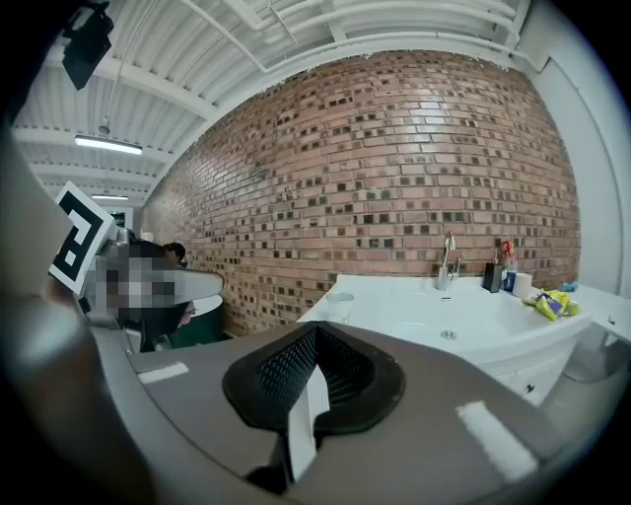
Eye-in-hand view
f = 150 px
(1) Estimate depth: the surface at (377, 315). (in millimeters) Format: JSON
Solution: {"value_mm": 486}
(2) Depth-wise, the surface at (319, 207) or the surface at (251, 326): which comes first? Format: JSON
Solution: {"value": "surface at (319, 207)"}
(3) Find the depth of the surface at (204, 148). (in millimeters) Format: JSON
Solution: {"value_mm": 1328}
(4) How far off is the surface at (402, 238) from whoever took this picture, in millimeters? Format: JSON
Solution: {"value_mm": 656}
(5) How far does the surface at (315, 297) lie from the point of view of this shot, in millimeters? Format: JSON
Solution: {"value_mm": 852}
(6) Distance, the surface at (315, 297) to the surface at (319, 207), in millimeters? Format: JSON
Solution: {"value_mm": 519}
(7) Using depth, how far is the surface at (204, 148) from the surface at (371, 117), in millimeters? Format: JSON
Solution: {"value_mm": 1860}
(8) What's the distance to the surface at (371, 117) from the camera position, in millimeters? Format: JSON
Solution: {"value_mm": 655}
